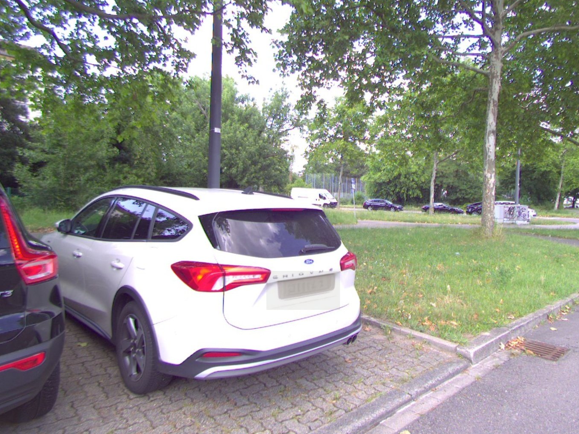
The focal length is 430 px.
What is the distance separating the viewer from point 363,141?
43107 mm

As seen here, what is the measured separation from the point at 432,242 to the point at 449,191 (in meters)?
56.6

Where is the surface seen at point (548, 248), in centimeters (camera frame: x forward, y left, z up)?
(1057, -665, -78)

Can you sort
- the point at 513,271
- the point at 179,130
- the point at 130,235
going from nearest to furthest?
the point at 130,235 < the point at 513,271 < the point at 179,130

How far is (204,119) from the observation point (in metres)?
29.0

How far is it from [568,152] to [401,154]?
33.9m

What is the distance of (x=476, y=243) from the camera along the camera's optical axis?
11275 millimetres

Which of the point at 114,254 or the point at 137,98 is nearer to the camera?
the point at 114,254

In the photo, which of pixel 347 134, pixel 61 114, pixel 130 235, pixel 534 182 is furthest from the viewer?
pixel 534 182

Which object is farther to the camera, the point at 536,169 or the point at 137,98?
the point at 536,169

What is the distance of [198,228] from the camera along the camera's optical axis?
9.89 ft

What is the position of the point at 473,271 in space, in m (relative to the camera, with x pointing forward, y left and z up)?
(7.31, -3.22, -0.93)

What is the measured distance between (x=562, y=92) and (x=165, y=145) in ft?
58.3

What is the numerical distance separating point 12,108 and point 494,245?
73.9 ft

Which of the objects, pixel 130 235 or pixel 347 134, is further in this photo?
pixel 347 134

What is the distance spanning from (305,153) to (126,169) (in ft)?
90.9

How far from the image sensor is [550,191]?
6187 cm

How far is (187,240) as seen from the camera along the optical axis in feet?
10.0

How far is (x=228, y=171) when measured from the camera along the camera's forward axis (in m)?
24.8

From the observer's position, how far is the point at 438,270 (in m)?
7.52

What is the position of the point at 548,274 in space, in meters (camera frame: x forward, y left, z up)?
(7.26, -4.57, -0.97)

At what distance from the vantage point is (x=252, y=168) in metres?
25.0

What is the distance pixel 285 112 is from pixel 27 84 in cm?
1594
